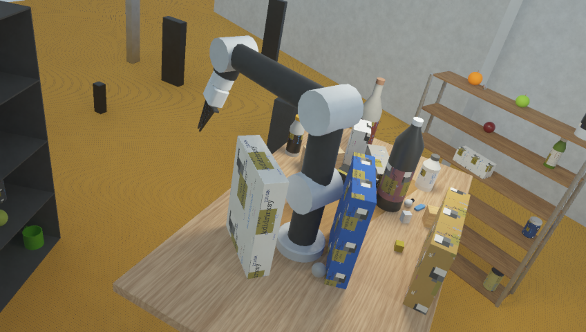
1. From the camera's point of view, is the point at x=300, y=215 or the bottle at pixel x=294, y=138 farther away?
the bottle at pixel x=294, y=138
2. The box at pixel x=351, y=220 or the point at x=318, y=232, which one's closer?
the box at pixel x=351, y=220
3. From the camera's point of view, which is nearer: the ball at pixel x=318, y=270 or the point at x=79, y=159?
the ball at pixel x=318, y=270
